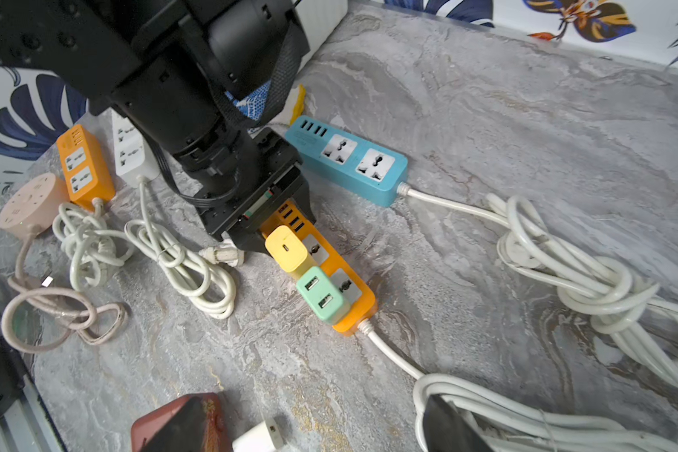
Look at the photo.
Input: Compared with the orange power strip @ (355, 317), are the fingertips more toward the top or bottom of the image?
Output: The fingertips are closer to the bottom edge than the orange power strip @ (355, 317).
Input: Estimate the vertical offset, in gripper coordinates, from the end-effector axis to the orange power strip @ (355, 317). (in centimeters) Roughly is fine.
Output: The gripper should go 8 centimeters down.
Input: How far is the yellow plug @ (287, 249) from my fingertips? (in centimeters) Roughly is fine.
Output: Estimated at 17 centimeters.
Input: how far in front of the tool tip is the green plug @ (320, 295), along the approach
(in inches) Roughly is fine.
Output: 5 inches or so.
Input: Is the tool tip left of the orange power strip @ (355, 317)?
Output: Yes.
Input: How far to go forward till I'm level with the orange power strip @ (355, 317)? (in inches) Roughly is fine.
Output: About 6 inches along the axis.
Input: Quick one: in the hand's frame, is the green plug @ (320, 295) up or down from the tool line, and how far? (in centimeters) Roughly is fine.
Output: Go 5 centimeters down.
